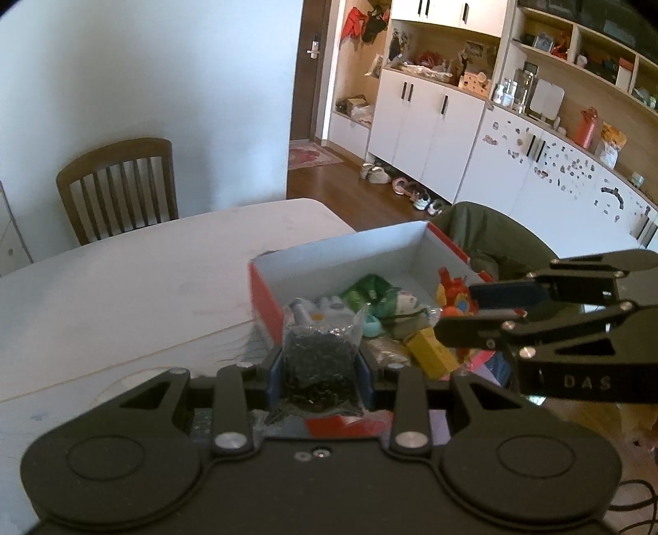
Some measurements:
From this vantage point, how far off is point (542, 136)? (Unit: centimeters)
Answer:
127.2 cm
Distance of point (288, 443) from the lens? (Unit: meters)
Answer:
0.060 m
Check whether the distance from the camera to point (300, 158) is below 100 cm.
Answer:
No
